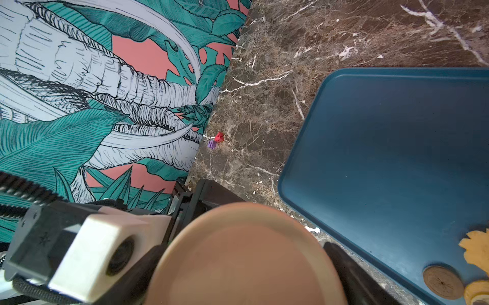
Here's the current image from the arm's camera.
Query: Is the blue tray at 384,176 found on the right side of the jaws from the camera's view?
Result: Yep
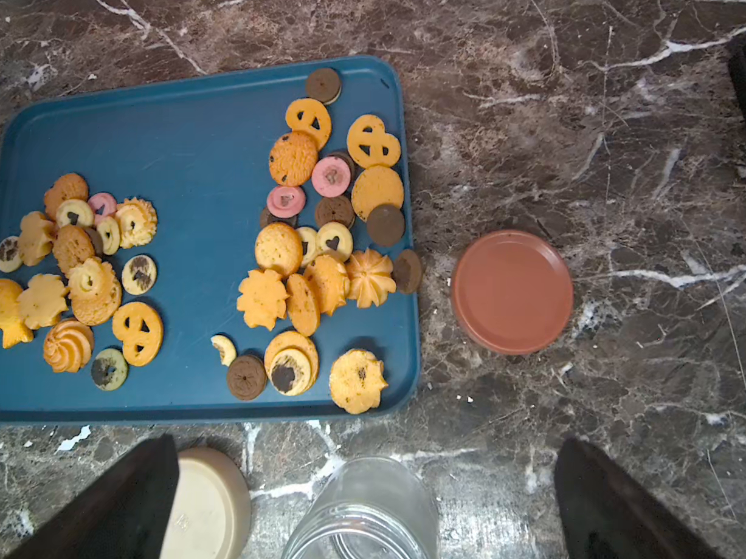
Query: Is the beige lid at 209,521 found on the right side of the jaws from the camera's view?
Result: Nope
